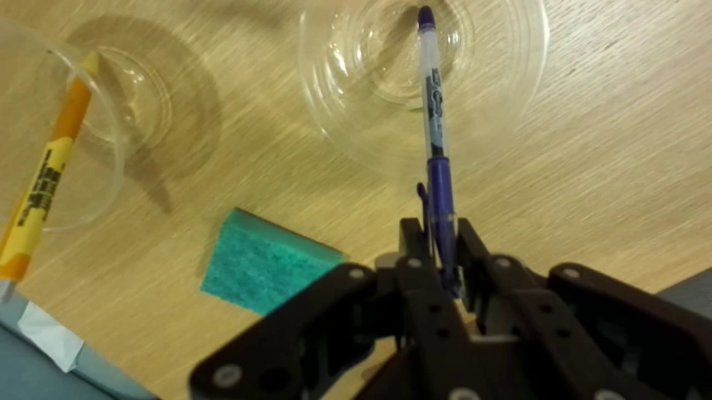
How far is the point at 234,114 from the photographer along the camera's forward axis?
0.811 ft

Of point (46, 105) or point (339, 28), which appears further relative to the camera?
point (46, 105)

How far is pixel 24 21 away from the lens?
0.227m

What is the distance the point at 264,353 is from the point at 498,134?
204 millimetres

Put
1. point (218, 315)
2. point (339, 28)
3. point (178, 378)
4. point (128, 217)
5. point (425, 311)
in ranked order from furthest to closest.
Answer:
point (178, 378), point (218, 315), point (128, 217), point (339, 28), point (425, 311)

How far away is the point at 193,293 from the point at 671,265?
0.343 m

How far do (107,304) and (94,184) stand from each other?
102 mm

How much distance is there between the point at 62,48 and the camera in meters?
0.233

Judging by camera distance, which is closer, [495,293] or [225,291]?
[495,293]

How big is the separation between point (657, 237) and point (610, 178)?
0.059m

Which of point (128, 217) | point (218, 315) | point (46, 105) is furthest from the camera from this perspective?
point (218, 315)

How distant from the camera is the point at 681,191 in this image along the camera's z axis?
0.852 feet

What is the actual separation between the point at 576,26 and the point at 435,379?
218 mm

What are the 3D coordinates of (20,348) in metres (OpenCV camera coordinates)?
(-0.571, 0.249, 0.688)

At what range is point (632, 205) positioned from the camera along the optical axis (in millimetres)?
265

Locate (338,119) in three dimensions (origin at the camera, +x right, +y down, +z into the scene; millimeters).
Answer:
(-13, -49, 246)

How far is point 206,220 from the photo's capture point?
0.280 m

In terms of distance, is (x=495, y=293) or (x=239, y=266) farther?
(x=239, y=266)

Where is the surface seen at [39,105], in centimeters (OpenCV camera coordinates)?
(-19.4, -5.8, 24.8)

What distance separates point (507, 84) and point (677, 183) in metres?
0.131

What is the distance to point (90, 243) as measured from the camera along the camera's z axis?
0.958ft

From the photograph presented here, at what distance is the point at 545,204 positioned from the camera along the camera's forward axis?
0.266 m

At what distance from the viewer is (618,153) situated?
0.250 m
